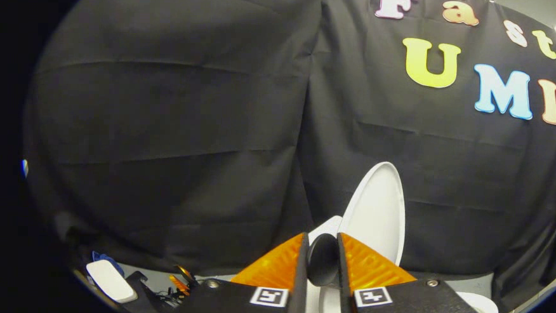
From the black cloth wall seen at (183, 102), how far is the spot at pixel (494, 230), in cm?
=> 162.4 cm
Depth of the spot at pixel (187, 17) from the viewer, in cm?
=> 56.5 cm
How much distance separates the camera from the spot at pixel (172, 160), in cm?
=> 70.7 cm
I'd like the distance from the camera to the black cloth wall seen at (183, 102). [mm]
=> 687 mm
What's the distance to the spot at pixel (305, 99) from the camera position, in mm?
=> 1068 mm
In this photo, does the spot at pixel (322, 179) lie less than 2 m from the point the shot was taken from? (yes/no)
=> yes
